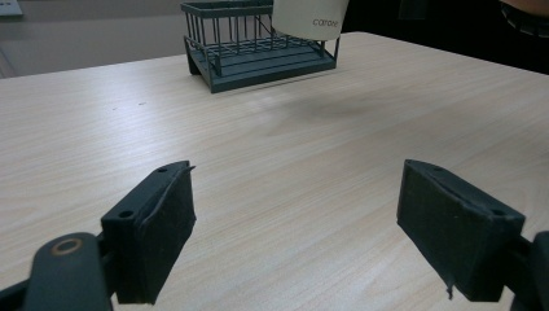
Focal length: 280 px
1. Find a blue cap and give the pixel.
I can't answer that: there isn't a blue cap in the photo.
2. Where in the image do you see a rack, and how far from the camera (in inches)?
(259, 55), 18.3 in
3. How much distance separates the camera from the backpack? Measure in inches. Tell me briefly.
I don't see any backpack in this image.
